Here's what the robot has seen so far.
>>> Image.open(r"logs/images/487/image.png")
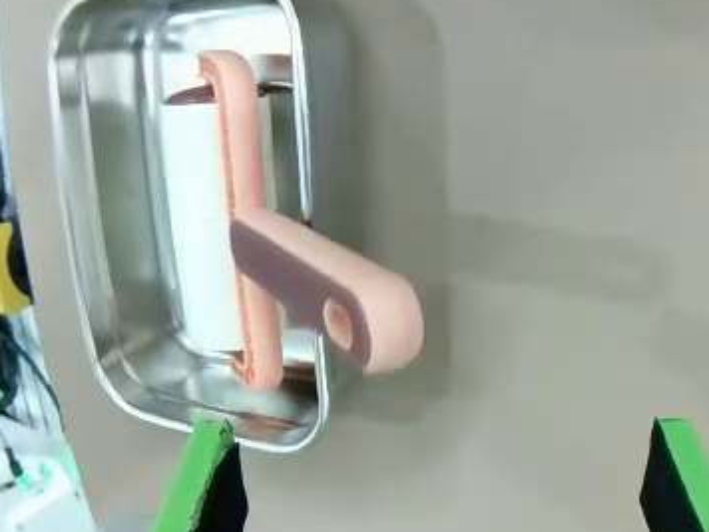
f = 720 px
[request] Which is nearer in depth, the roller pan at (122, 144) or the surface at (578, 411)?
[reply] surface at (578, 411)
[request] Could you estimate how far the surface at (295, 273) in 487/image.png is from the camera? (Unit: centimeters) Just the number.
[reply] 20.8
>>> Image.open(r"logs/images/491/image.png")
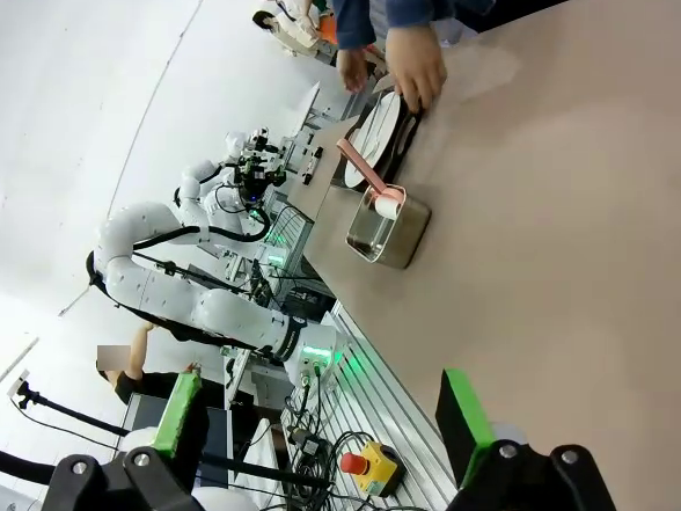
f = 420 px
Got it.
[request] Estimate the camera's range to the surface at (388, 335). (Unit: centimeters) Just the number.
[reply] 62.4
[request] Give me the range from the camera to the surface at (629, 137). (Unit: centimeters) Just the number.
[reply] 32.6
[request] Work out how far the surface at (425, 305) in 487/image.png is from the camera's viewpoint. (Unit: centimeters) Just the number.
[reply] 29.7
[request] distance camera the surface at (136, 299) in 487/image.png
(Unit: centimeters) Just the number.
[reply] 33.8
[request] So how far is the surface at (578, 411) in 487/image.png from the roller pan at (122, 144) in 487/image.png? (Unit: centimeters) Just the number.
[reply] 23.4
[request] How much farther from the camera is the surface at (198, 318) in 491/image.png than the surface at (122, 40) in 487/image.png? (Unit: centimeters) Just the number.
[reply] 70.9
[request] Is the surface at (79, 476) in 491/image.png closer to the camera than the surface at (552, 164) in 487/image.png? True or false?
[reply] True
